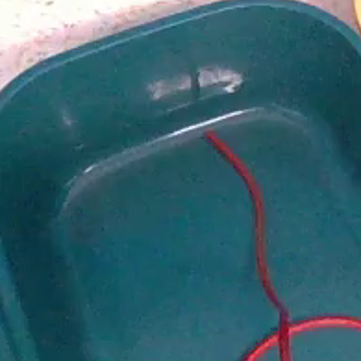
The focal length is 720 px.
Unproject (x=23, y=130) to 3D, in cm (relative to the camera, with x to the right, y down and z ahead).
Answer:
(-6.1, -1.9, 30.7)

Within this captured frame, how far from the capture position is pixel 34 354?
0.800 ft

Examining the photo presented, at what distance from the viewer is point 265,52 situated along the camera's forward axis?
0.327 metres

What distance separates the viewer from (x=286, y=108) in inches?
13.59

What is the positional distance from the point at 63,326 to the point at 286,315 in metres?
0.091

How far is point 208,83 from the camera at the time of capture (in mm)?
337

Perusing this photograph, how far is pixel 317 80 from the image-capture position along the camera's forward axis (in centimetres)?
32.6

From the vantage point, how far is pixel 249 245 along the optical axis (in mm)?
322

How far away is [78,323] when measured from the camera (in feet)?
1.011

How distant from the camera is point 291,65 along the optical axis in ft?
1.078

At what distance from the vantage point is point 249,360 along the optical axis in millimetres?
293

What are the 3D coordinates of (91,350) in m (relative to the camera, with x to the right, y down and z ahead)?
(-0.036, 0.071, 0.304)

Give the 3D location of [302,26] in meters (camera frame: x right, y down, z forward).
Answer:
(0.053, -0.065, 0.311)
